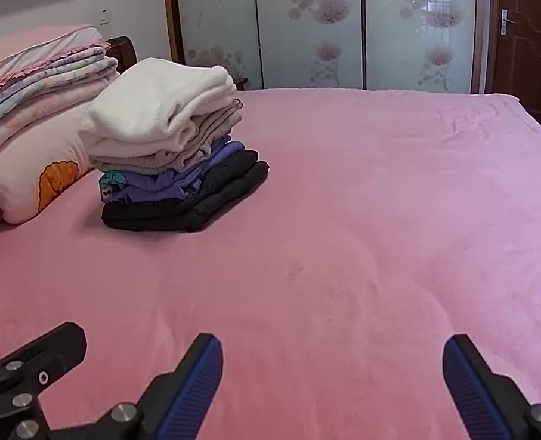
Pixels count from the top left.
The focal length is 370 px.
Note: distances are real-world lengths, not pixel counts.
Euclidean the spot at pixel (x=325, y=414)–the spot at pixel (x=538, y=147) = 38.1 inches
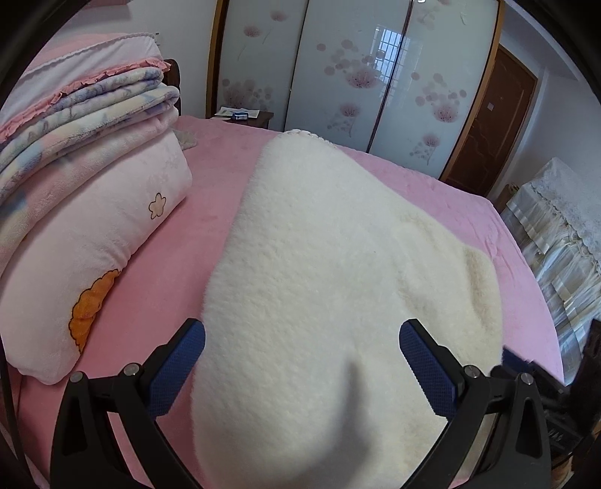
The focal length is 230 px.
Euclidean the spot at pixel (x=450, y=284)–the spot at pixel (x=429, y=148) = 73.2 inches
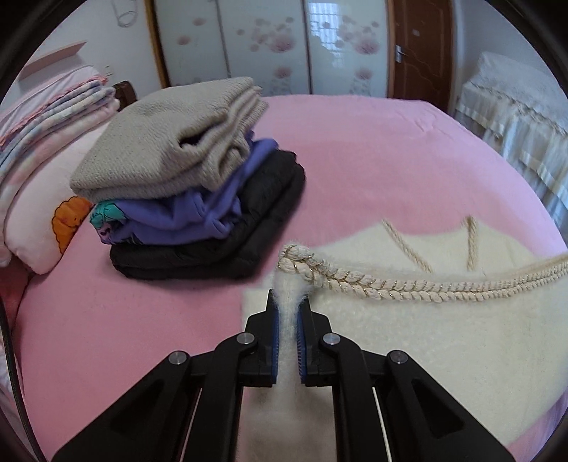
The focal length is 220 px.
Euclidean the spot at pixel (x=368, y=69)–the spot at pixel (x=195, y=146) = 77.7 inches
